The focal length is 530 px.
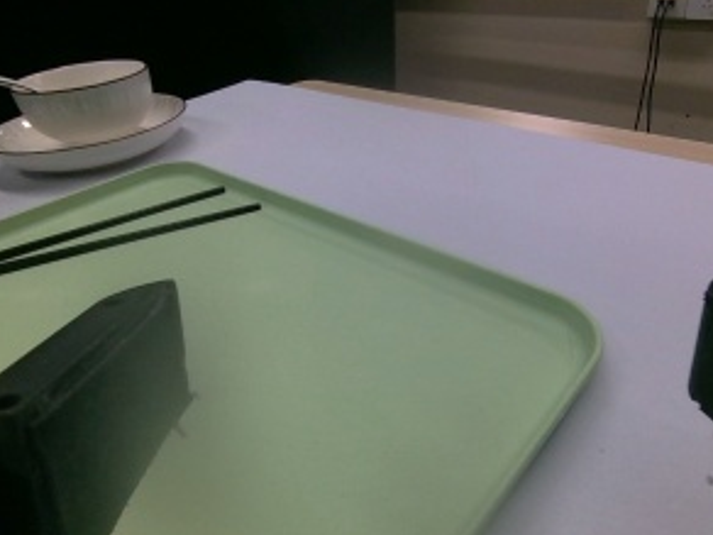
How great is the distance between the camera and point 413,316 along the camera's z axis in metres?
0.260

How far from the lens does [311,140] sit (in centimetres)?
48.7

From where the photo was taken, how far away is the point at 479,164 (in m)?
0.407

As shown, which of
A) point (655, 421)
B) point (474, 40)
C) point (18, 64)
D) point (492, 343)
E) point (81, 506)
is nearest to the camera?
point (81, 506)

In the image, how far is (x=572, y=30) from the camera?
144.7cm

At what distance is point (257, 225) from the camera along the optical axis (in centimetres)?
35.3

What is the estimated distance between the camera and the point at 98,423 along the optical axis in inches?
2.73

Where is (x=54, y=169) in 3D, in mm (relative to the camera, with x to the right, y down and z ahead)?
(-250, -82, 456)

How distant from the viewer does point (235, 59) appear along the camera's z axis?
1.018m

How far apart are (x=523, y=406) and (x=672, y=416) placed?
0.184 feet

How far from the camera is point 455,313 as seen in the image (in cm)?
25.7

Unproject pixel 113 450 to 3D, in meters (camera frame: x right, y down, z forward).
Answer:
(-0.032, 0.024, 0.073)

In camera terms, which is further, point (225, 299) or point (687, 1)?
point (687, 1)

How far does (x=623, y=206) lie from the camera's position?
33.3 centimetres

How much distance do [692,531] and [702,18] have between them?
1.474 m

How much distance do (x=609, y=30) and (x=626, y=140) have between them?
109.3cm

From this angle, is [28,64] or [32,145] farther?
[28,64]

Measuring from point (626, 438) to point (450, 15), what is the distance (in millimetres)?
1747

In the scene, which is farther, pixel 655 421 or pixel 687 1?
pixel 687 1

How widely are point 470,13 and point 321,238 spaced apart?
61.72 inches

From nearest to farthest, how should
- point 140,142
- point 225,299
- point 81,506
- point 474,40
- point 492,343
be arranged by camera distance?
point 81,506
point 492,343
point 225,299
point 140,142
point 474,40

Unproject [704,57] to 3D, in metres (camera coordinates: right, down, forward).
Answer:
(0.875, -0.528, 1.266)

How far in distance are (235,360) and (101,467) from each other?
179mm
